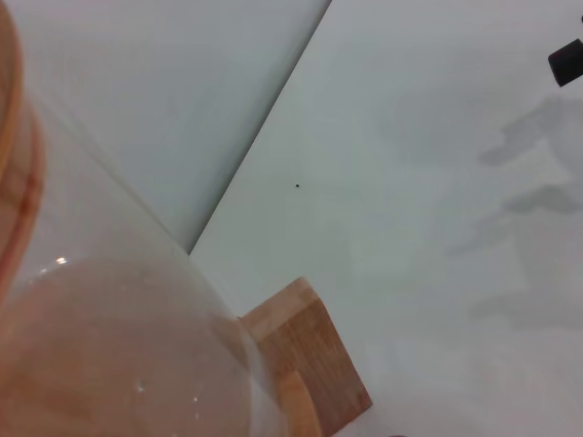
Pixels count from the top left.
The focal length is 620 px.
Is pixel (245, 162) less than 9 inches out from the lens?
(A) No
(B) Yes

(A)

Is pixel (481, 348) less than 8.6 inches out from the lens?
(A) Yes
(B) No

(B)

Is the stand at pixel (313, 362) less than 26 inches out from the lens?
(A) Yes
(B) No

(A)

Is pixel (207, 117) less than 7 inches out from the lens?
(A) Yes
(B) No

(B)

